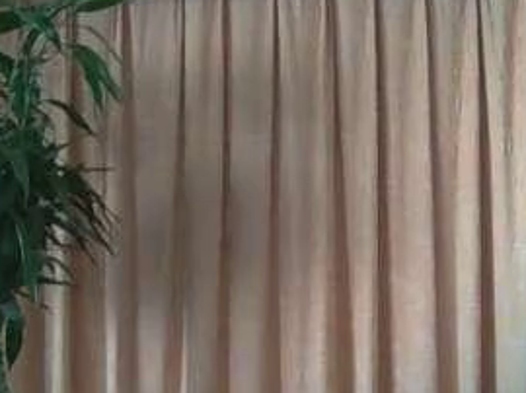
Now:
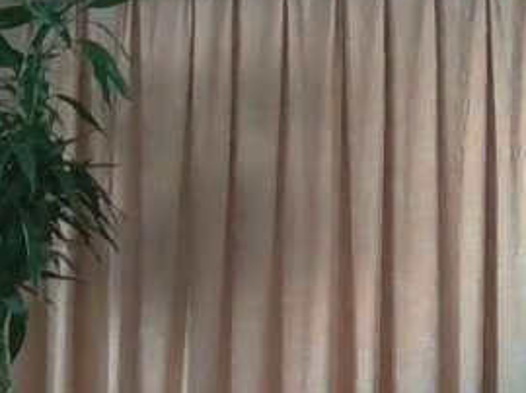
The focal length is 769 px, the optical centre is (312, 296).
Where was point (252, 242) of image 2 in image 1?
[247, 242]
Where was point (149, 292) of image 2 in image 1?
[145, 295]
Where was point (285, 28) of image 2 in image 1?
[276, 27]
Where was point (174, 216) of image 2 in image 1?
[169, 219]
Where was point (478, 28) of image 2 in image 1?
[468, 23]
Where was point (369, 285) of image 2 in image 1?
[365, 283]
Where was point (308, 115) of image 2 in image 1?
[301, 115]
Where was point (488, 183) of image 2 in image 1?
[482, 179]
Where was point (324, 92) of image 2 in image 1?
[316, 91]
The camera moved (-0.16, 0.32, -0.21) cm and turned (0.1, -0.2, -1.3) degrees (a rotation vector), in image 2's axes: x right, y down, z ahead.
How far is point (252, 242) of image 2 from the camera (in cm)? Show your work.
Same point in image 1: (247, 242)
Lens distortion: small
With the camera's turn undone = (247, 242) rotated by (-0.1, 0.2, 1.3) degrees = (251, 242)
Parallax in x = 251 - 252 = -1 px, too small to triangulate
Depth ≈ 264.7 cm
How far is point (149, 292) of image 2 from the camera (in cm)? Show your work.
Same point in image 1: (145, 295)
Lens distortion: small
With the camera's turn undone = (145, 295) rotated by (-0.1, 0.2, 1.3) degrees = (148, 293)
Parallax in x = 148 - 149 = -1 px, too small to triangulate
Depth ≈ 265.8 cm
